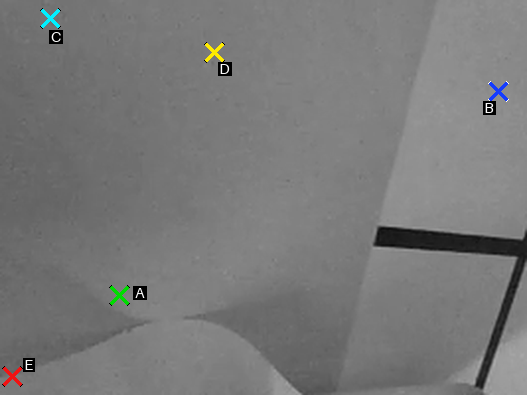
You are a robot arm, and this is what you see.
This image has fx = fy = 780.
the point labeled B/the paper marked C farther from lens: point labeled B
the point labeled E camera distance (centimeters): 11.2
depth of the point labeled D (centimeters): 11.4
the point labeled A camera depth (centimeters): 11.8
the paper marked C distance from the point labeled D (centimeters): 2.5
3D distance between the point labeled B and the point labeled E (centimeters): 10.3
